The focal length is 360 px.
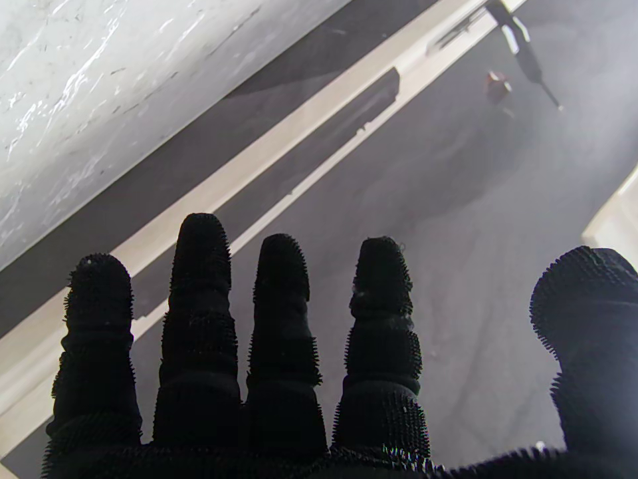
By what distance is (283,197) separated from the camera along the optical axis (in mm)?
509

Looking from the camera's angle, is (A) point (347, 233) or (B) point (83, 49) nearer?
(B) point (83, 49)

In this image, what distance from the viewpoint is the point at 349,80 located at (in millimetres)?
569

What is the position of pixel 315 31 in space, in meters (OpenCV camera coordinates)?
(-0.007, -0.310, 0.549)

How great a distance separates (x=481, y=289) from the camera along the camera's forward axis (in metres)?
0.638

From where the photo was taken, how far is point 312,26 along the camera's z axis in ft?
1.790

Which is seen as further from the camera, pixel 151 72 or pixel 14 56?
pixel 151 72

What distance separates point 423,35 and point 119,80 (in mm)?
544

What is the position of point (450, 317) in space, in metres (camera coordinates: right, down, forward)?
(0.207, 0.124, 0.608)

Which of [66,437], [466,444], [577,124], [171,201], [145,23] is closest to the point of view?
[66,437]

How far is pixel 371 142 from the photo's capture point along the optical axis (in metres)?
0.578

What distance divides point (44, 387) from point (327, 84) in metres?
0.535

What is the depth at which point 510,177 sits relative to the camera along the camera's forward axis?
27.10 inches

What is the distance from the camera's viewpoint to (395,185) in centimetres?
59.0

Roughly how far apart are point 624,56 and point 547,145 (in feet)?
1.091

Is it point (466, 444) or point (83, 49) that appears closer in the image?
point (83, 49)

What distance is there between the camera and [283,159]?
20.23 inches

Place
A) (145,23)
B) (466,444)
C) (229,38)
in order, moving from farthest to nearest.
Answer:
(466,444) > (229,38) > (145,23)

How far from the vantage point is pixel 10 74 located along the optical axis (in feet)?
0.532

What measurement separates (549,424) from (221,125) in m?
0.730

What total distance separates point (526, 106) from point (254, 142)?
52.8 centimetres

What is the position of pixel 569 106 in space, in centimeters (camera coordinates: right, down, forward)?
(48.0, -25.7, 76.7)

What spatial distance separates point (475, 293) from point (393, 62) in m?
0.398
